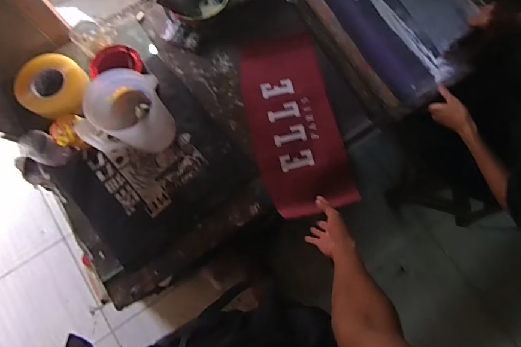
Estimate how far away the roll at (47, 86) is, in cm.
90.6
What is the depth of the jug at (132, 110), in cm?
80.9
